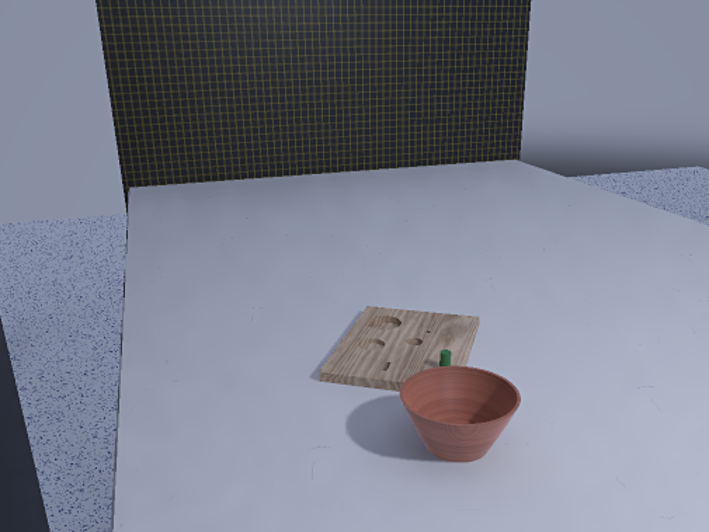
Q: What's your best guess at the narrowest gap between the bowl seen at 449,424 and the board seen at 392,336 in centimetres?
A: 3.3
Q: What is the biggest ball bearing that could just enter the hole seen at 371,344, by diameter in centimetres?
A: 2.4
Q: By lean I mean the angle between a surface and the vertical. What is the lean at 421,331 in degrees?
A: 89
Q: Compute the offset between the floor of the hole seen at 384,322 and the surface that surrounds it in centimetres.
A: 0.7
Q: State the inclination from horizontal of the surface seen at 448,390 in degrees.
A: 65
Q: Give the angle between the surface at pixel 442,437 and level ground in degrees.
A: 65
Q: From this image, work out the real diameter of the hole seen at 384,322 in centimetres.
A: 3.3
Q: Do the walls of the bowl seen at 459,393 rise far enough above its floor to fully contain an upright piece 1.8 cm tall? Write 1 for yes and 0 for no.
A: 1
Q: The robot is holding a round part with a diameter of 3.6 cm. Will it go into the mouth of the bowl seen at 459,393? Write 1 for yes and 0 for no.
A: 1
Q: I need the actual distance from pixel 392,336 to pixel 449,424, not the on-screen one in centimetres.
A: 20.4
